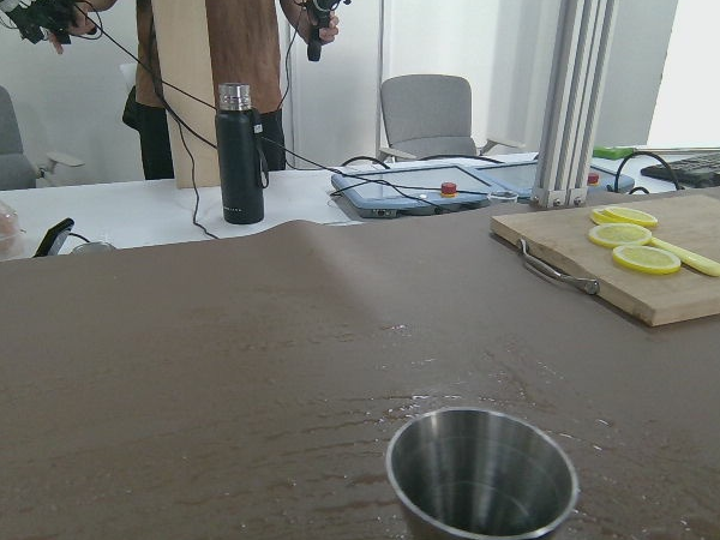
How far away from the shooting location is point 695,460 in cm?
30.8

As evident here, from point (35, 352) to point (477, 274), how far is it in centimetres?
37.2

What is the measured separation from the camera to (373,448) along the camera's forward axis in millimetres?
314

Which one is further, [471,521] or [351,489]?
[351,489]

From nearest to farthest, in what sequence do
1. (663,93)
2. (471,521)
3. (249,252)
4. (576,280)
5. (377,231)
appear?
(471,521) < (576,280) < (249,252) < (377,231) < (663,93)

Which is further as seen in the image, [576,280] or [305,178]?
[305,178]

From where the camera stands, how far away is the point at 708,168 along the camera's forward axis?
1.271 meters

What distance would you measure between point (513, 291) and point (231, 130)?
0.585m

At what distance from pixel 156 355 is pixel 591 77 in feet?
1.835

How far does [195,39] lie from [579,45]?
0.734 meters

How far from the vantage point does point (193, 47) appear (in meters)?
1.070

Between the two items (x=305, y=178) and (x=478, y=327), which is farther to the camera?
(x=305, y=178)

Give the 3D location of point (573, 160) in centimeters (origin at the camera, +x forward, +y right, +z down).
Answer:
(69.0, 26.3, -13.6)

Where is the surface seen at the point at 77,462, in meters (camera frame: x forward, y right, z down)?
(0.300, -0.153, 0.104)

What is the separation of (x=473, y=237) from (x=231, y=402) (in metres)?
0.365

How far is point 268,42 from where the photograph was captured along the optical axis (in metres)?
1.484

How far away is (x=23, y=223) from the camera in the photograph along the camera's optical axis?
0.951 metres

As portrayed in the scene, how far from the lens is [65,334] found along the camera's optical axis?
16.65 inches

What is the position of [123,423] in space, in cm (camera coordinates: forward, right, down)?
(33.0, -14.0, 9.1)

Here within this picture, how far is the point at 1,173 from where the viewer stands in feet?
6.297

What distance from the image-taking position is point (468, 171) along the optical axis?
1194mm

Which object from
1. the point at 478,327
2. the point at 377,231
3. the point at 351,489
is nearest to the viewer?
the point at 351,489

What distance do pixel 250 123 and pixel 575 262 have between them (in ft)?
1.936
